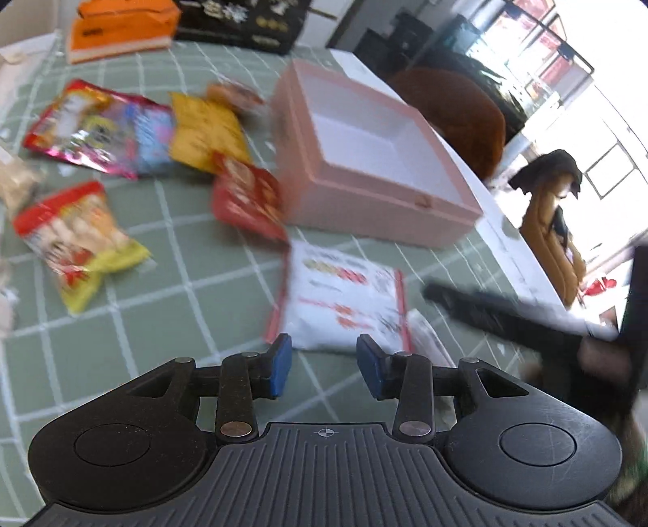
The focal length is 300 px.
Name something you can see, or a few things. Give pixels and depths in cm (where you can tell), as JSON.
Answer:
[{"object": "orange box", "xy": [117, 28]}, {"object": "white snack bag", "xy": [344, 300], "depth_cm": 21.1}, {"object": "yellow snack bag", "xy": [202, 133], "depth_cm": 19.8}, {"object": "red snack bag", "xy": [246, 198], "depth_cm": 18.9}, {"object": "multicoloured foil bag", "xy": [97, 129], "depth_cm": 17.4}]

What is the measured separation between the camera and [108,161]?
17.7 centimetres

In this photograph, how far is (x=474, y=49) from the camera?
1739 millimetres

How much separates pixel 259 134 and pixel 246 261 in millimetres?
153

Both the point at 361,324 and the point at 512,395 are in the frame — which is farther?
the point at 361,324

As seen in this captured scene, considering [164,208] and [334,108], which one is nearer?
[164,208]

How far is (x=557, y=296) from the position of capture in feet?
1.44

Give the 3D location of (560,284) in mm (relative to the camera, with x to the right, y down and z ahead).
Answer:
(1423, 99, 1419)

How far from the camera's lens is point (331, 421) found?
6.72 inches

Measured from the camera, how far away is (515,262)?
431 millimetres

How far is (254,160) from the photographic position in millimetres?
259

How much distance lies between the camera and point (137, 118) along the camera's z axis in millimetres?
185

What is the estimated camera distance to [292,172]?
0.23 metres

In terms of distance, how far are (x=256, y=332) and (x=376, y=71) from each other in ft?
7.39

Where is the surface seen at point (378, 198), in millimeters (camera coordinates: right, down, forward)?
(44, -56, 239)

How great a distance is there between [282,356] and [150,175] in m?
0.18

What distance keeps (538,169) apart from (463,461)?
216.6 centimetres

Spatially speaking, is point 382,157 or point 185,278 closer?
point 185,278
